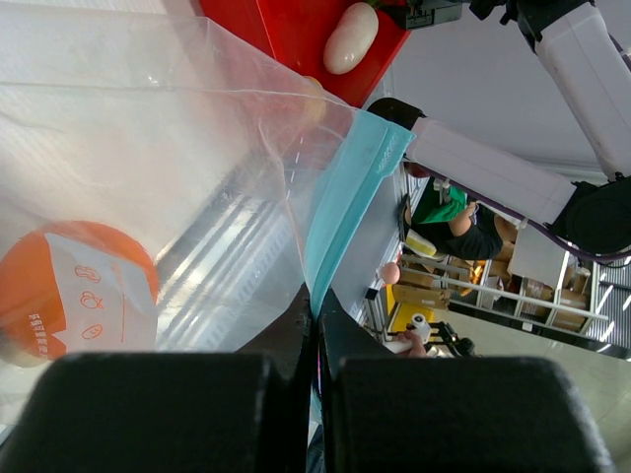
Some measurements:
Judging by eye, the surface at [17, 120] is 0.241 m from the camera.
Comparing how far the surface at [536, 341] and the surface at [26, 282] are from the camera, the nearer is the surface at [26, 282].
Between the surface at [207, 44] and the surface at [528, 243], the greater distance from the camera belongs to the surface at [528, 243].
The camera is separated from the surface at [35, 454] by 0.029 m.
